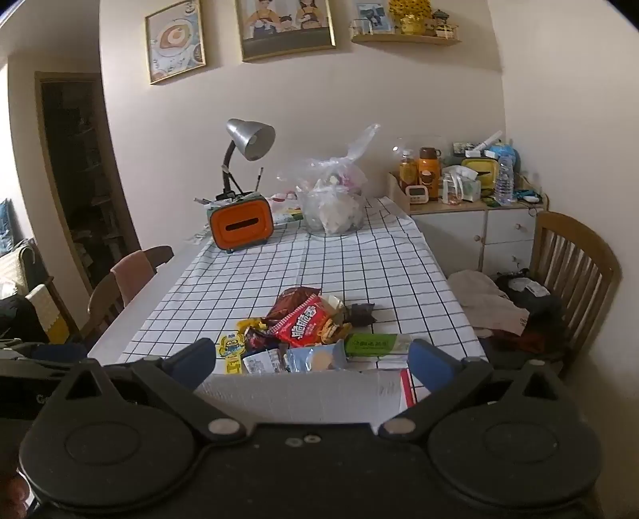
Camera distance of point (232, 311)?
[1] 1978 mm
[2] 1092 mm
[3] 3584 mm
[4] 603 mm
4
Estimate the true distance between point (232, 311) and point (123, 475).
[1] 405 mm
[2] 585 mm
2
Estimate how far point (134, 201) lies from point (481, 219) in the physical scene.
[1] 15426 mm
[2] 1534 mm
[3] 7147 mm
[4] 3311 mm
2
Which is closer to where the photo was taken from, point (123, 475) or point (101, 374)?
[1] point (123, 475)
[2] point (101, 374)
1
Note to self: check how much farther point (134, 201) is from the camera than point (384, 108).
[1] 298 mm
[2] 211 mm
2
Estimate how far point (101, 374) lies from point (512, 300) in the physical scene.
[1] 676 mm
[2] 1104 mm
2
